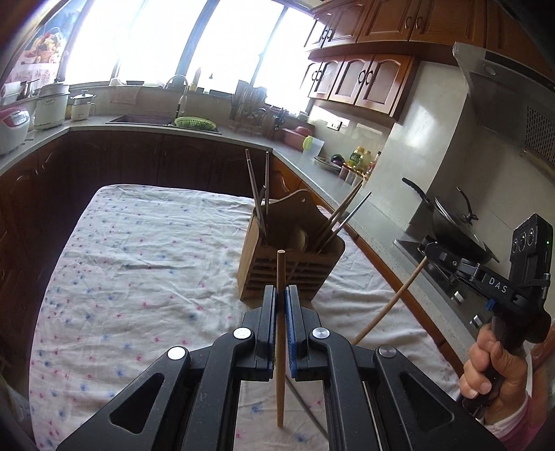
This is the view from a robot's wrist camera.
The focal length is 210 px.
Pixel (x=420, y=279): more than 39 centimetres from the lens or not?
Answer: Yes
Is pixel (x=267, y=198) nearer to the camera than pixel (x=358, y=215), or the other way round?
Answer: Pixel (x=267, y=198) is nearer the lens.
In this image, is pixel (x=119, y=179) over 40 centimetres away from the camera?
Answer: Yes
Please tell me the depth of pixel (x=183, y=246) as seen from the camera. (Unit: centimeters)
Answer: The camera is 39.5 centimetres from pixel (x=183, y=246).
